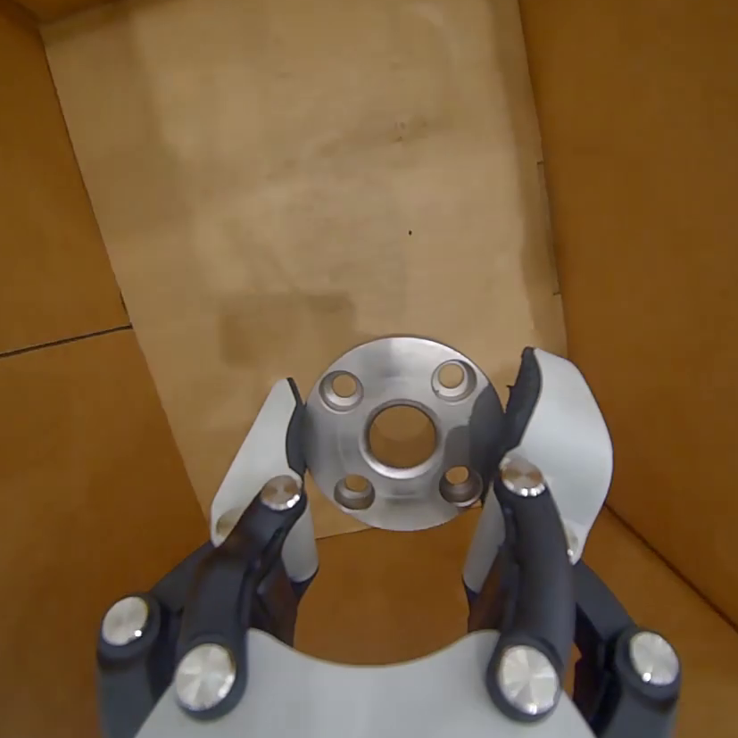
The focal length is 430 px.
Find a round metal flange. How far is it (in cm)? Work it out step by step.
Location: (425, 376)
Opposite edges: (370, 525), (427, 339)
Apparent size = sqrt((427 - 370)**2 + (525 - 339)**2) = 195 px
Actual size ~ 5.2 cm
Depth = focal length * actual size / apparent size = 430 * 5.2 / 195 = 11.5 cm
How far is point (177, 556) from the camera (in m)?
0.21
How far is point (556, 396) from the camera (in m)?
0.10
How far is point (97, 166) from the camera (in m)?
0.19
